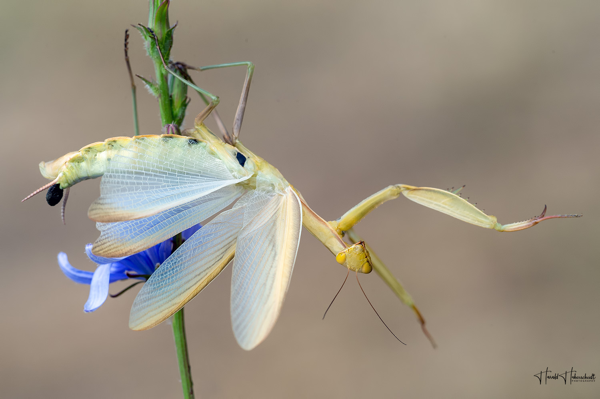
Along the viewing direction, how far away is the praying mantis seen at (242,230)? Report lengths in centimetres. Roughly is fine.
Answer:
11 cm.
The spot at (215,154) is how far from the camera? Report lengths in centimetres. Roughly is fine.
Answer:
The spot at (215,154) sits about 10 cm away.
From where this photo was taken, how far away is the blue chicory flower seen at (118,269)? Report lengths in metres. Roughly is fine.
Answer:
Somewhere near 0.10 m.
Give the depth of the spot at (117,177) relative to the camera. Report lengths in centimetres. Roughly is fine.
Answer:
Around 10 cm.
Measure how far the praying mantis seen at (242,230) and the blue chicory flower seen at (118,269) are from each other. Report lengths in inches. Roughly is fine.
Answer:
I get 1 in.
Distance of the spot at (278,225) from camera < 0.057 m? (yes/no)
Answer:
no
